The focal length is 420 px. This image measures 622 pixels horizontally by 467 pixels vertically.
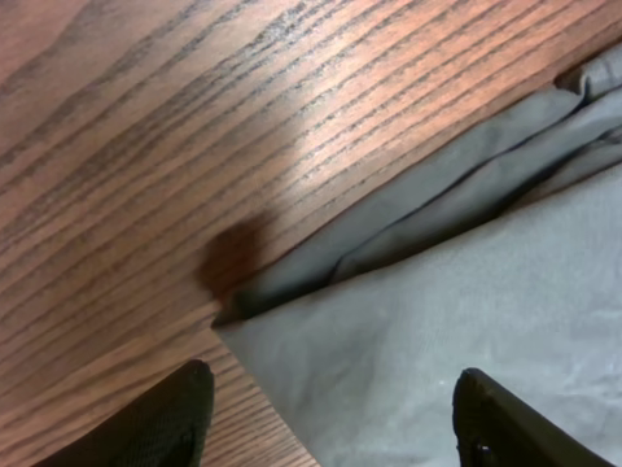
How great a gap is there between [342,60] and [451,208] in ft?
0.238

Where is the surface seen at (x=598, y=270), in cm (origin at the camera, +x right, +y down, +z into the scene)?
(13.7, 1.8, 19.1)

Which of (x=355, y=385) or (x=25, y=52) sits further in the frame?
(x=355, y=385)

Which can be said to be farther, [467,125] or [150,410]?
[467,125]

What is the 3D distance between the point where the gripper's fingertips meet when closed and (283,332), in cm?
7.8

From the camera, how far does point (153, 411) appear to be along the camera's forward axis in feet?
0.230

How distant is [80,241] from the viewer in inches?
6.17

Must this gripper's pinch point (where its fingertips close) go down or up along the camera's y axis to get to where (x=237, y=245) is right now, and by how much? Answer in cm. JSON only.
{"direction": "up", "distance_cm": 2.9}

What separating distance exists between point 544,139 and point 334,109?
0.089 m

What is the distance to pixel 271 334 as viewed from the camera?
17.0 centimetres

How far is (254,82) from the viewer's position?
0.152 meters

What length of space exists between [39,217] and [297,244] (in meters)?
0.092

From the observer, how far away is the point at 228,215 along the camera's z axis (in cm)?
16.2

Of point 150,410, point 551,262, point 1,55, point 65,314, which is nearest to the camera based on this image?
point 150,410

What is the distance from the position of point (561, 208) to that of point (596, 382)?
10.0cm

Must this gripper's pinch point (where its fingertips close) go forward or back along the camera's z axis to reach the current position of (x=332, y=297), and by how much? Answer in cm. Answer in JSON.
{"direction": "forward", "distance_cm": 7.5}

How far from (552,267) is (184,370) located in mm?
168

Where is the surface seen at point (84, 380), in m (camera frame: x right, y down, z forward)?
(-0.088, 0.058, 0.169)

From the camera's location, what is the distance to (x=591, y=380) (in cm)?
20.5

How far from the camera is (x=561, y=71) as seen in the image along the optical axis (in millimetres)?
166

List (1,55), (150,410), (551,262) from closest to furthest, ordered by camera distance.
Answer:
(150,410)
(1,55)
(551,262)

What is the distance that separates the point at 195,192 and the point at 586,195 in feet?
0.540

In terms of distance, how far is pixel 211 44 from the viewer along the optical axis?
0.482ft

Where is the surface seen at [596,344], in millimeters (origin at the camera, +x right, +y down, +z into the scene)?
(143, 55, 199)

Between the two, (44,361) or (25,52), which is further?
(44,361)

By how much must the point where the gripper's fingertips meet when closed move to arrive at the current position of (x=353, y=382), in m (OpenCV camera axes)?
(0.013, 0.030, 0.086)

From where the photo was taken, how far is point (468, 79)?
0.530 feet
